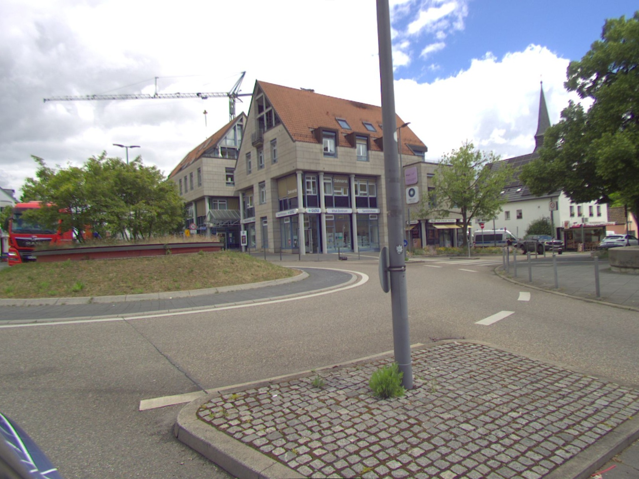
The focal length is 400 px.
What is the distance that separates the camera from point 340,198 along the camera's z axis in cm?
3671

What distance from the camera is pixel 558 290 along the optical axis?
10083 millimetres

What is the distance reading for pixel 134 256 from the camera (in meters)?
13.5

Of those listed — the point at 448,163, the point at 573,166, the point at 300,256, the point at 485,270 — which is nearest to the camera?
the point at 485,270

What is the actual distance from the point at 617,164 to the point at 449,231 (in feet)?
81.3

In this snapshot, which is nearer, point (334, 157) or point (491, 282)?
point (491, 282)

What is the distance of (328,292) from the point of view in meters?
11.2

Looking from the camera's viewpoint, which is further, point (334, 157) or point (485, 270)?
point (334, 157)

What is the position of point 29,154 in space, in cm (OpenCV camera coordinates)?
(-976, -279, 1375)

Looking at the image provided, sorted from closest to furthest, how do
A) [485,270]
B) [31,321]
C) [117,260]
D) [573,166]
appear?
[31,321] → [117,260] → [485,270] → [573,166]

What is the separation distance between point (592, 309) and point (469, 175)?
2995 cm

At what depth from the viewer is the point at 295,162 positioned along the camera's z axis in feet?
109

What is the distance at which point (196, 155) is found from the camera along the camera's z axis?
57295mm

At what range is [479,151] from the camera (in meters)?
33.5

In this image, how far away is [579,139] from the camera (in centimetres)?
2090

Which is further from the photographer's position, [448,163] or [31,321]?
[448,163]

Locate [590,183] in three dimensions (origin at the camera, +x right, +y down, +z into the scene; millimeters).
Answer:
(14543, -2944, 20876)

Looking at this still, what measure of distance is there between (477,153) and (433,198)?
23.1ft

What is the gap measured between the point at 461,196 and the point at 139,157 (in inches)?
1068

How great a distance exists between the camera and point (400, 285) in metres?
12.5

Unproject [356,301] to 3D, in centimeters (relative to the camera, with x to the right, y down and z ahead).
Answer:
(88, 142, 940)

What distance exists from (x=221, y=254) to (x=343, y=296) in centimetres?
694

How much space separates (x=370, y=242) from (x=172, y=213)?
2429 cm
